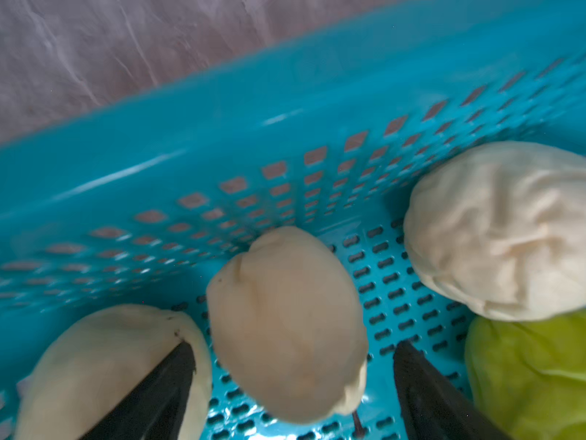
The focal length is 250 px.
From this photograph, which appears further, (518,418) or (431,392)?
(518,418)

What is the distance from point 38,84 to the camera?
0.144 m

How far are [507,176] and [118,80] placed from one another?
7.86 inches

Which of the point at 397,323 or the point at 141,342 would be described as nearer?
the point at 141,342

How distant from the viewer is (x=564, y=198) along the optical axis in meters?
0.080

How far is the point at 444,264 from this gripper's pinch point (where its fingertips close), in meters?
0.069

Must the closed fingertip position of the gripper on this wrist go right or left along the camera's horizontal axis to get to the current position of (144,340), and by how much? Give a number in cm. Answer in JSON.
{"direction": "left", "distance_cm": 6.0}

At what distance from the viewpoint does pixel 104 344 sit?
91 mm

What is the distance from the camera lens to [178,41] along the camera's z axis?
146 millimetres

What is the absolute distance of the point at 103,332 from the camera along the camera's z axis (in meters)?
0.096

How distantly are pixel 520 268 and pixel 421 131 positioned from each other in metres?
0.059

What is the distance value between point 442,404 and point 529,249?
0.186 feet

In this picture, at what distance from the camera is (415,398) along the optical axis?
8.0 centimetres

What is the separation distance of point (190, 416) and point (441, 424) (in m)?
0.089

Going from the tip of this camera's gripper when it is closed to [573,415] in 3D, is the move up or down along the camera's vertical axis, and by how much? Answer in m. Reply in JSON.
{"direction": "down", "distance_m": 0.018}

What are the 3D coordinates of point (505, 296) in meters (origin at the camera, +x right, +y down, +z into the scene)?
(0.078, 0.026, 0.090)

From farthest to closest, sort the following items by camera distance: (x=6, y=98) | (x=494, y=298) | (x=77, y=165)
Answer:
(x=6, y=98), (x=494, y=298), (x=77, y=165)

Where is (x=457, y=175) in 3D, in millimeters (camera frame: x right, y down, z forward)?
(66, -17, 97)

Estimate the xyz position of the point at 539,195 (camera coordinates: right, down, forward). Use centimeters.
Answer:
(8.4, -0.8, 8.2)

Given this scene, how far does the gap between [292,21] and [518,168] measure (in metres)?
0.139

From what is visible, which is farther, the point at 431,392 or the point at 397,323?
the point at 397,323

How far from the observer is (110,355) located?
88mm

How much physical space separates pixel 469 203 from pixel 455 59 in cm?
6.1

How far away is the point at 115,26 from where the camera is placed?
145mm

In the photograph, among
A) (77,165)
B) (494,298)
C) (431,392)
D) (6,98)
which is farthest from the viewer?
(6,98)

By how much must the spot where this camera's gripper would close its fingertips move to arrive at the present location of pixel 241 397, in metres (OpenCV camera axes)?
(-0.030, 0.046, 0.047)

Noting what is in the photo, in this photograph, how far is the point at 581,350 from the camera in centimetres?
9.4
